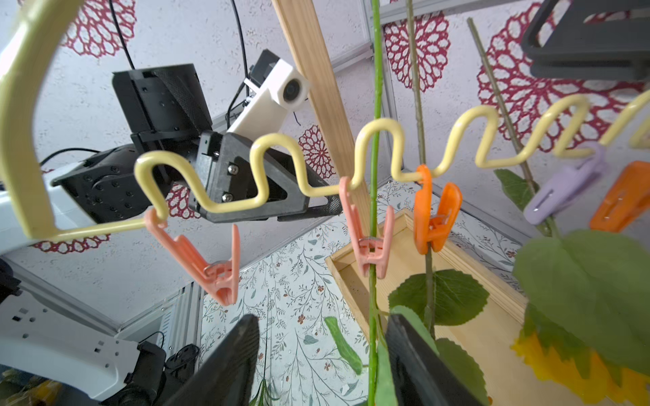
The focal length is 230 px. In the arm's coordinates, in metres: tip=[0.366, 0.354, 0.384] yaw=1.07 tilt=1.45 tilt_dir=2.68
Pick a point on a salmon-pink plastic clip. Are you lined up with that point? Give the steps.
Salmon-pink plastic clip: at (217, 276)
Going straight down, the gripper lands: below the image
Error right in the image ≈ -0.066 m
Error up in the image ≈ 0.038 m
Image right, in the arm's axes = (cos(yaw), sin(yaw)) = (cos(1.07), sin(1.07)) = (0.480, 0.877)
Image up, in the arm's axes = (-sin(yaw), cos(yaw)) = (-0.877, 0.480)
Move = error right * image right + error up * image up = -0.066 * (0.480, 0.877) + 0.038 * (-0.877, 0.480) = (-0.065, -0.040) m
New position = tip + move = (0.366, 0.354) + (-0.065, -0.040) = (0.301, 0.314) m
Distance to move = sqrt((-0.065)^2 + (-0.040)^2) = 0.076 m
Lined up (within 0.02 m)? 0.076 >= 0.02, so no
